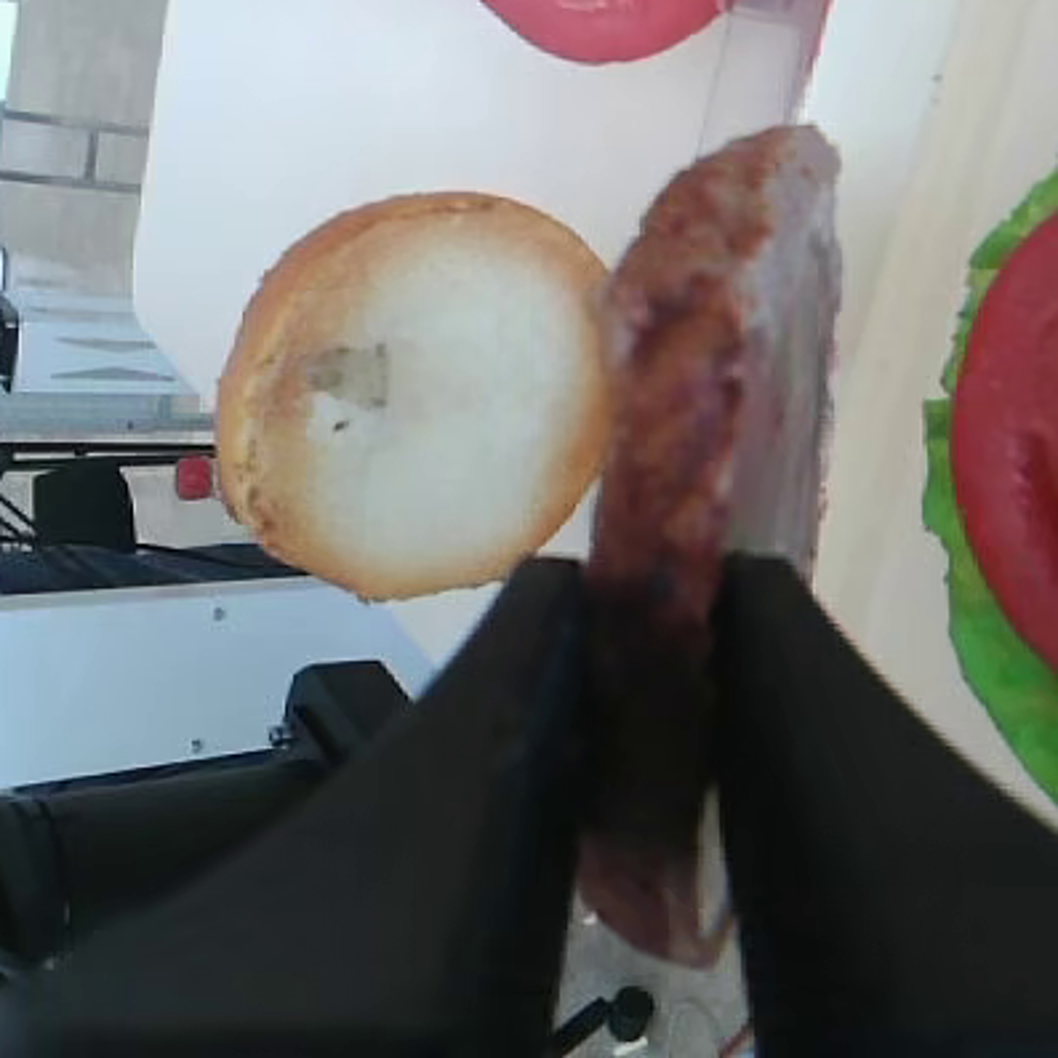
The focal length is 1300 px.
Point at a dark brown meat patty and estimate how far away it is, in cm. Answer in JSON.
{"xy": [702, 419], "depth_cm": 10.7}
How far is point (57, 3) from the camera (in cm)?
428.9
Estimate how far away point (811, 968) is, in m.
0.070
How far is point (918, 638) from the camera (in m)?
0.249
